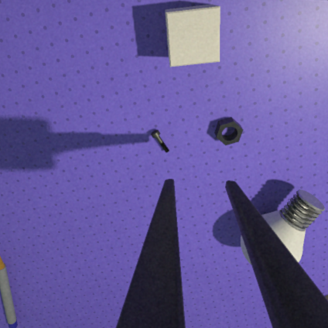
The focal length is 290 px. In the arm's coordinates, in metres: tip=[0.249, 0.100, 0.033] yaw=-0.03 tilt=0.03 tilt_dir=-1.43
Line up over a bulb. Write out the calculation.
Bulb: at (292, 221)
Where the gripper would land: (189, 132)
Offset right in the image ≈ 0.090 m
Offset up in the image ≈ -0.063 m
Image right, in the arm's axes = (cos(yaw), sin(yaw)) = (cos(-0.03), sin(-0.03)) = (1.000, -0.030)
Image up, in the arm's axes = (-sin(yaw), cos(yaw)) = (0.030, 1.000)
Move = offset right · image right + offset up · image up = 0.090 · (1.000, -0.030) + (-0.063) · (0.030, 1.000) = (0.088, -0.066) m
Target = tip + move = (0.249, 0.100) + (0.088, -0.066) = (0.337, 0.034) m
Distance to move = √(0.088² + (-0.066)²) = 0.110 m
Lined up to begin with (within 0.02 m)? 0.110 ≥ 0.02, so no
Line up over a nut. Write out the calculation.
Nut: at (231, 136)
Where the gripper would land: (189, 132)
Offset right in the image ≈ 0.036 m
Offset up in the image ≈ -0.001 m
Image right, in the arm's axes = (cos(yaw), sin(yaw)) = (cos(-0.03), sin(-0.03)) = (1.000, -0.030)
Image up, in the arm's axes = (-sin(yaw), cos(yaw)) = (0.030, 1.000)
Move = offset right · image right + offset up · image up = 0.036 · (1.000, -0.030) + (-0.001) · (0.030, 1.000) = (0.036, -0.002) m
Target = tip + move = (0.249, 0.100) + (0.036, -0.002) = (0.285, 0.098) m
Distance to move = √(0.036² + (-0.002)²) = 0.036 m
Lined up to begin with (within 0.02 m)? 0.036 ≥ 0.02, so no
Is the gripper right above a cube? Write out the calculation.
Cube: at (192, 35)
Where the gripper would land: (189, 132)
Offset right in the image ≈ -0.006 m
Offset up in the image ≈ 0.082 m
Image right, in the arm's axes = (cos(yaw), sin(yaw)) = (cos(-0.03), sin(-0.03)) = (1.000, -0.030)
Image up, in the arm's axes = (-sin(yaw), cos(yaw)) = (0.030, 1.000)
Move = offset right · image right + offset up · image up = -0.006 · (1.000, -0.030) + 0.082 · (0.030, 1.000) = (-0.004, 0.082) m
Target = tip + move = (0.249, 0.100) + (-0.004, 0.082) = (0.245, 0.182) m
Distance to move = √((-0.004)² + 0.082²) = 0.082 m
Lined up (within 0.02 m)? 0.082 ≥ 0.02, so no
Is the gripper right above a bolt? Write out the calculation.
Bolt: at (160, 140)
Where the gripper would land: (189, 132)
Offset right in the image ≈ -0.024 m
Offset up in the image ≈ -0.006 m
Image right, in the arm's axes = (cos(yaw), sin(yaw)) = (cos(-0.03), sin(-0.03)) = (1.000, -0.030)
Image up, in the arm's axes = (-sin(yaw), cos(yaw)) = (0.030, 1.000)
Move = offset right · image right + offset up · image up = -0.024 · (1.000, -0.030) + (-0.006) · (0.030, 1.000) = (-0.024, -0.005) m
Target = tip + move = (0.249, 0.100) + (-0.024, -0.005) = (0.225, 0.095) m
Distance to move = √((-0.024)² + (-0.005)²) = 0.025 m
Lined up (within 0.02 m)? 0.025 ≥ 0.02, so no
